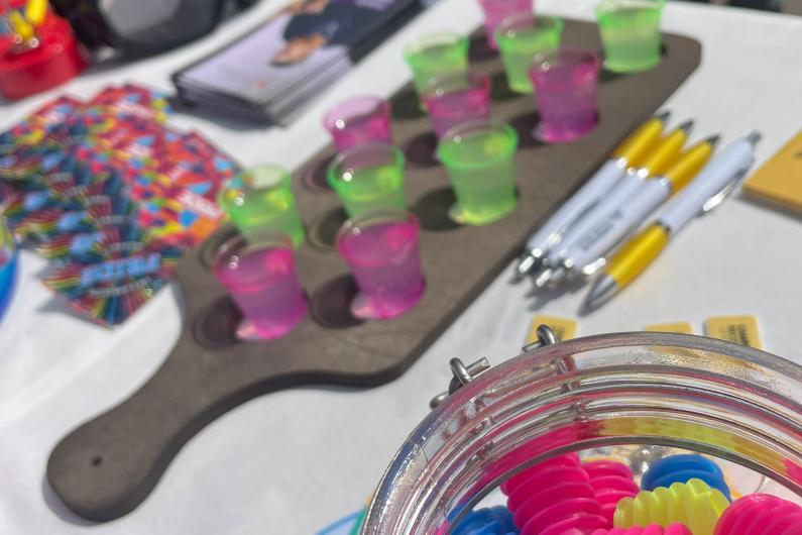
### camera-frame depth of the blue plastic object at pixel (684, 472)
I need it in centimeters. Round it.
~40 cm.

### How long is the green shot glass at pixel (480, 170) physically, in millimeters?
~51 mm.

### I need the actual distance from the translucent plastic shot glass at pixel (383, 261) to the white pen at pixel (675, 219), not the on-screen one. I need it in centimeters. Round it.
~14 cm.

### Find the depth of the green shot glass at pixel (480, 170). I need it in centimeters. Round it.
~58 cm.

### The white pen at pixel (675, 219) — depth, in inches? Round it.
~22 in.

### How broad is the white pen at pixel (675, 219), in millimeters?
~12 mm.

